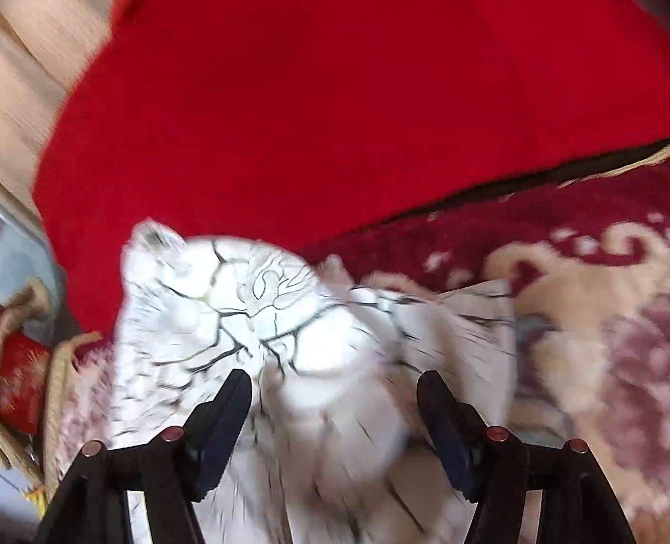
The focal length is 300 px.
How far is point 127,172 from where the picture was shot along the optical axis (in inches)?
14.97

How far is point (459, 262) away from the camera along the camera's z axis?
0.215 meters

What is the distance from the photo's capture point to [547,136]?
0.653ft

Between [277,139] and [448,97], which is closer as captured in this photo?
[448,97]

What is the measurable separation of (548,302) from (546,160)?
0.459 ft

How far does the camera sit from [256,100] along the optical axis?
28.2 centimetres

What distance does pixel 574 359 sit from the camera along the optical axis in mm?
130

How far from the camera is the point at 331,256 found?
28.7 centimetres

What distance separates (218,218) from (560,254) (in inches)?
14.00

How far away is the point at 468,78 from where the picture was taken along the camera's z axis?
207 mm

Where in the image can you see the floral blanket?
(643, 339)

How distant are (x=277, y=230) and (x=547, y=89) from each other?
0.318 m

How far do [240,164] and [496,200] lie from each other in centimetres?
26.8

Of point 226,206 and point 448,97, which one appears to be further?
point 226,206

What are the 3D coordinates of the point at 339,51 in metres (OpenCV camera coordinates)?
(0.005, -0.216, 0.235)

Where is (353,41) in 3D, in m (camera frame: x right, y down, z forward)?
(0.019, -0.223, 0.227)

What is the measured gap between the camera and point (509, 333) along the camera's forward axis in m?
0.151

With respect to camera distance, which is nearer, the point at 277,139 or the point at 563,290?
the point at 563,290
